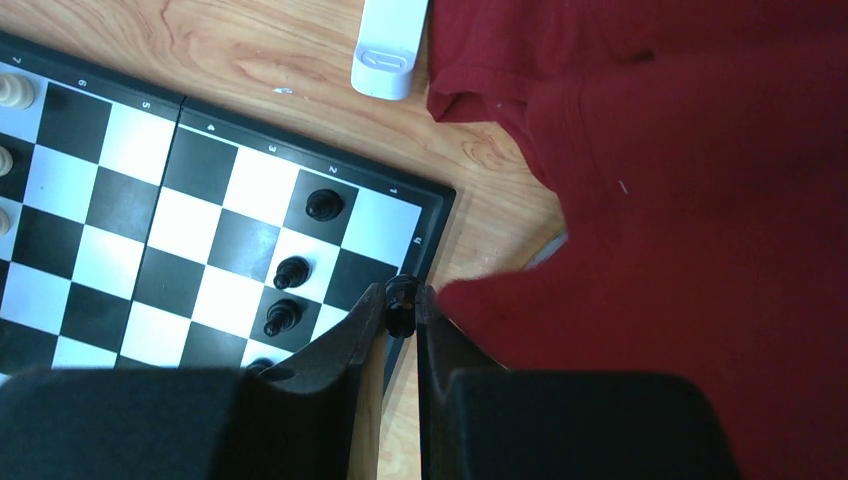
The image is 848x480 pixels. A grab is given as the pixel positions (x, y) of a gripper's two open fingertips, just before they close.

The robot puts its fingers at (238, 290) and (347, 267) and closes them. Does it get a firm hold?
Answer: Yes

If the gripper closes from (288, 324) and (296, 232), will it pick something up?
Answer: No

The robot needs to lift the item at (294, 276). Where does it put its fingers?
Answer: [[257, 278], [325, 270]]

